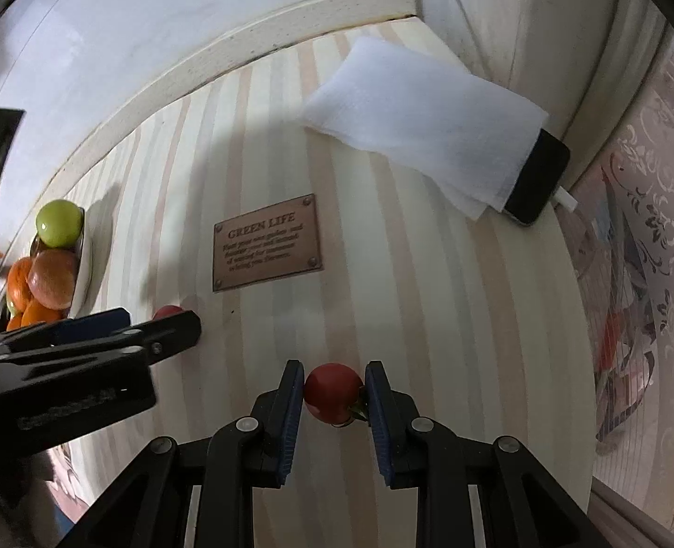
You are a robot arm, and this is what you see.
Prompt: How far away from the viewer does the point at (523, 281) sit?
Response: 12.5 cm

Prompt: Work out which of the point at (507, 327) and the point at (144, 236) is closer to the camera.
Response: the point at (507, 327)

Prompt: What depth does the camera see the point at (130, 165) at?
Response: 25.5 cm

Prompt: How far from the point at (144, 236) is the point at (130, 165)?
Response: 12.7 cm

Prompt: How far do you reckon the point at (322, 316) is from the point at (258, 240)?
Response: 6.3 cm

